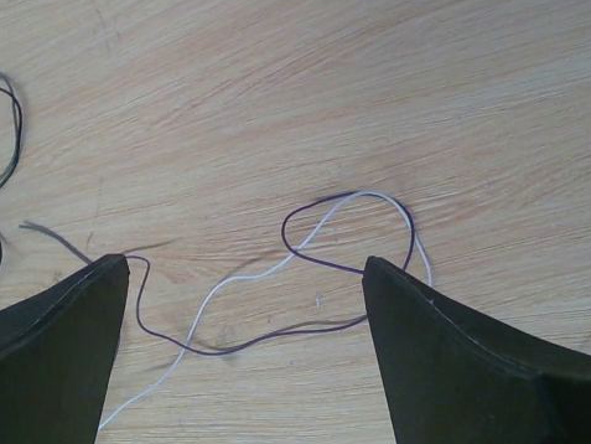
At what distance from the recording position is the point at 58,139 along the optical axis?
1.328 feet

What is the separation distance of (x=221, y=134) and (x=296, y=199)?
0.078 m

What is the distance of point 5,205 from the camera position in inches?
16.37

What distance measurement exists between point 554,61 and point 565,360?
26.5 cm

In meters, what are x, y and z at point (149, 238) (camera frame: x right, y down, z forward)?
(-0.111, 0.013, 0.364)

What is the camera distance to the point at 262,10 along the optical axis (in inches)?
13.99

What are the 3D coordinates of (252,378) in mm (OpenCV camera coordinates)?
(-29, 104, 325)

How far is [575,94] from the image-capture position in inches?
11.16

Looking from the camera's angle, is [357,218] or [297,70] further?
[297,70]

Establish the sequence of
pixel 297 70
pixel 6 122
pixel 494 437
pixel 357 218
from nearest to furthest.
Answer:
pixel 494 437
pixel 357 218
pixel 297 70
pixel 6 122

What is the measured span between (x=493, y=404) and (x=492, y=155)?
9.74 inches

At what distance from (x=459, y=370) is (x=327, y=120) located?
263 millimetres

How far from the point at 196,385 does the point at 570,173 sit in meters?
0.269

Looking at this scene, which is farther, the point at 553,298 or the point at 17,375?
the point at 553,298

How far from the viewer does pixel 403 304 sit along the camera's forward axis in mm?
115

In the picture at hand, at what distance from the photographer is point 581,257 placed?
274 mm

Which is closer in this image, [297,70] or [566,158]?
[566,158]

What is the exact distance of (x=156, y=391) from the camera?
347mm

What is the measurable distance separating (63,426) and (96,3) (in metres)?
0.409

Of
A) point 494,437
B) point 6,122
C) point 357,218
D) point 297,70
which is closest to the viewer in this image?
point 494,437

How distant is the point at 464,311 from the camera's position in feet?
0.331

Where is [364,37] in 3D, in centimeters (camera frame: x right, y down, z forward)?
(4.6, -12.4, 32.7)

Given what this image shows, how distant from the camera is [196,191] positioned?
35.5 centimetres
